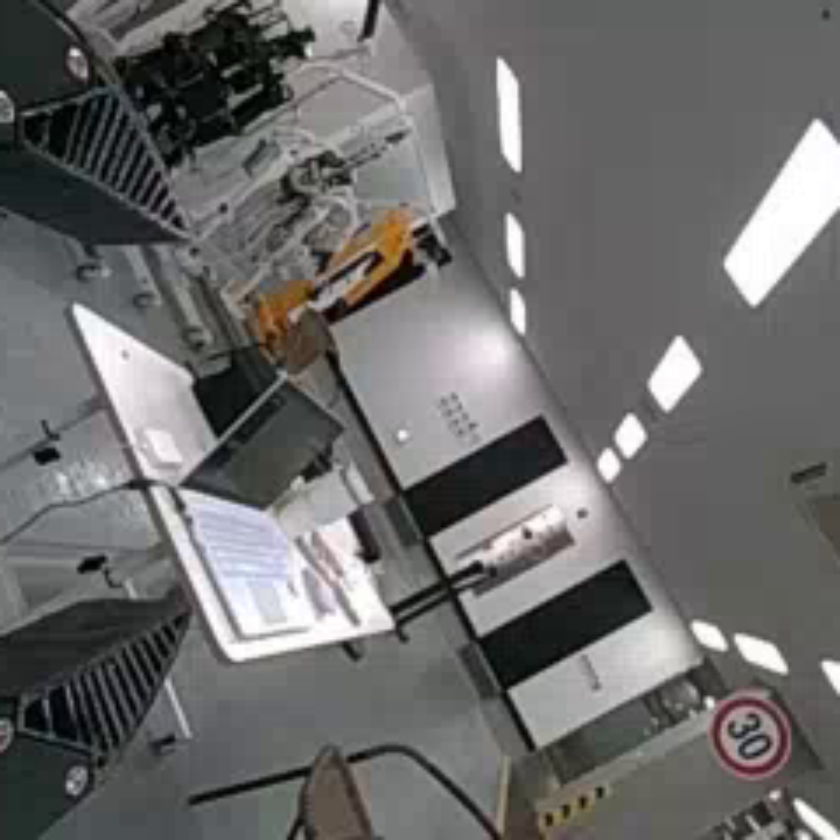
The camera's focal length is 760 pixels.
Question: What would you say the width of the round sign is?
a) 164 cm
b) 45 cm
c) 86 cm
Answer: b)

